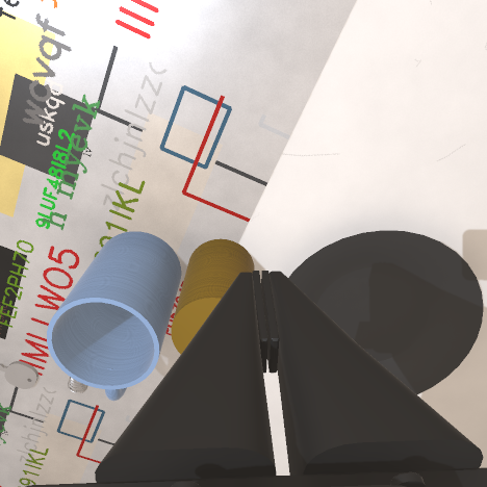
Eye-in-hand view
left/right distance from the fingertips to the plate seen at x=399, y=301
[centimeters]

Right 12.8 centimetres

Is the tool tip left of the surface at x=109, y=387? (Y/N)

N

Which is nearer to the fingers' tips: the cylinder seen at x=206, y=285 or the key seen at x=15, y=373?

The cylinder

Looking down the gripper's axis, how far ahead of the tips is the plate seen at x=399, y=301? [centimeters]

15.6 centimetres

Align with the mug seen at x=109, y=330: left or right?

Left

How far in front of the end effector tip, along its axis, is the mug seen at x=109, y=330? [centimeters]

12.9 centimetres

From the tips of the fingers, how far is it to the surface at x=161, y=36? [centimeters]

21.1 centimetres

